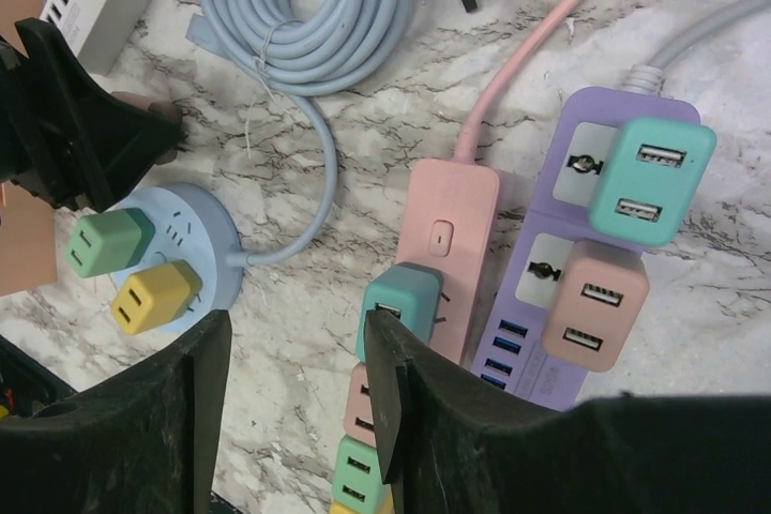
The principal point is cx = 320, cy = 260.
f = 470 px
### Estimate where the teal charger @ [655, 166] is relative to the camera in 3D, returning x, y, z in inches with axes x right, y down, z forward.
[4.2, -1.2, 5.8]

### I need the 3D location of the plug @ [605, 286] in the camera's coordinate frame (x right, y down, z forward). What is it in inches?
[3.9, 0.4, 6.3]

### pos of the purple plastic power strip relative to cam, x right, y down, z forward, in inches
[4.2, 2.2, 8.6]

